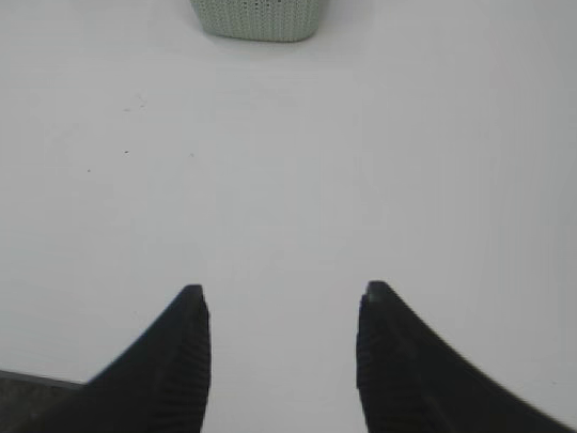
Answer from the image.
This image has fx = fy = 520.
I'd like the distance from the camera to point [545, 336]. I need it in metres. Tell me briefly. The distance from the camera to point [545, 336] is 0.349 m.
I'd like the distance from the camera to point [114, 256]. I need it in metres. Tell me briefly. The distance from the camera to point [114, 256] is 0.380 m.
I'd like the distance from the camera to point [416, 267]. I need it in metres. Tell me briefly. The distance from the camera to point [416, 267] is 0.377 m.
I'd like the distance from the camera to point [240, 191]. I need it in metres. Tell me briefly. The distance from the camera to point [240, 191] is 0.414 m.
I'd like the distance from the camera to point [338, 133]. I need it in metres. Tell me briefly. The distance from the camera to point [338, 133] is 0.450 m.
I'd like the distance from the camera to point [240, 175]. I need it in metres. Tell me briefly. The distance from the camera to point [240, 175] is 0.423 m.
